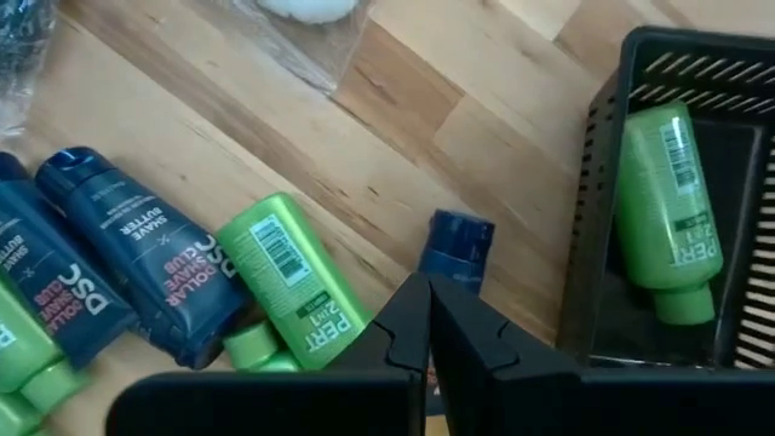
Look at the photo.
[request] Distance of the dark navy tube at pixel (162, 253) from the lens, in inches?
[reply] ~6.8 in
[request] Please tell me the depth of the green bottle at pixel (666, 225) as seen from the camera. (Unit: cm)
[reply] ~17.0 cm
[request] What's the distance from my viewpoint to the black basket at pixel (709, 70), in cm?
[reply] ~15.4 cm
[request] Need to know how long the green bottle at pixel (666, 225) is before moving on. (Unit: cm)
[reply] ~9.7 cm
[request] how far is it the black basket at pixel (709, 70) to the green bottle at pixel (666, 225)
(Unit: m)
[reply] ~0.064 m
